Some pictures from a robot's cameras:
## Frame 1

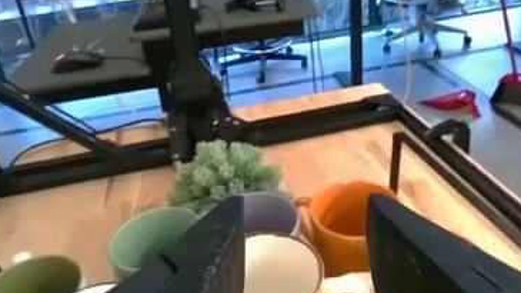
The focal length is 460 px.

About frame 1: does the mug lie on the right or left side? left
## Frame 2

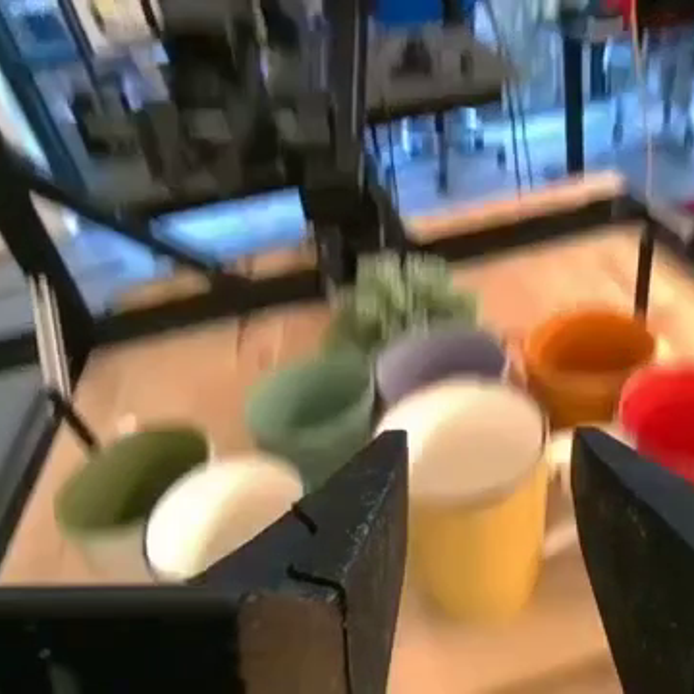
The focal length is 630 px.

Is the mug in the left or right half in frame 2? right
